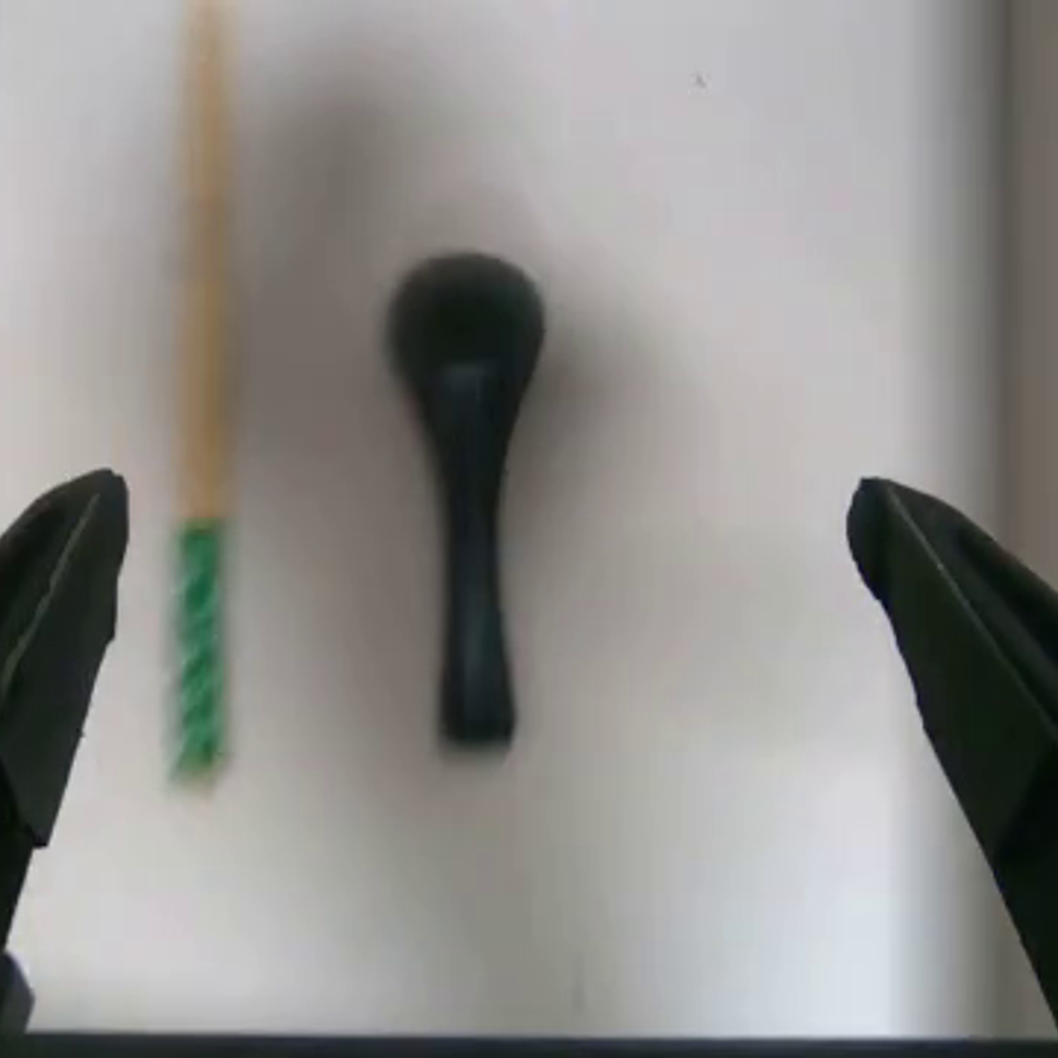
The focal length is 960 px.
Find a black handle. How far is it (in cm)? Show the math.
Location: (465, 312)
Edges: (467, 257), (467, 745)
Apparent size = 745 − 257 = 488 px
True size ≈ 14.3 cm
Distance from the camera = focal length × true size ÷ apparent size = 960 × 14.3 ÷ 488 = 28.1 cm
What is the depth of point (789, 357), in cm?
28.9
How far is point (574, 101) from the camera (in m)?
0.306
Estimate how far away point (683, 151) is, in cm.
30.1
